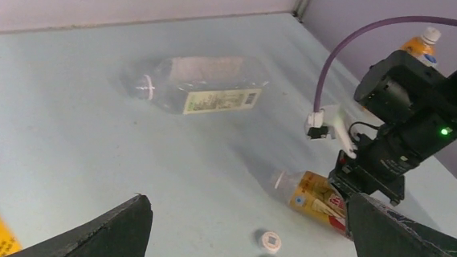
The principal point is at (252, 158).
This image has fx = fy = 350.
Prompt: Using camera axes x right, y down, z forward, what displacement in centimeters would take the gripper's fingertips to the bottle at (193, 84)?
Response: -9.3, -13.8, 41.5

